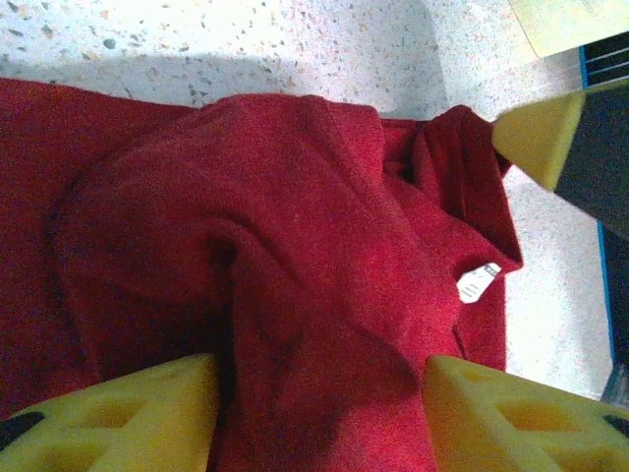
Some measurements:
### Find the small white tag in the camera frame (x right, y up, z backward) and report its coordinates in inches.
[2.7, -0.8, -6.4]

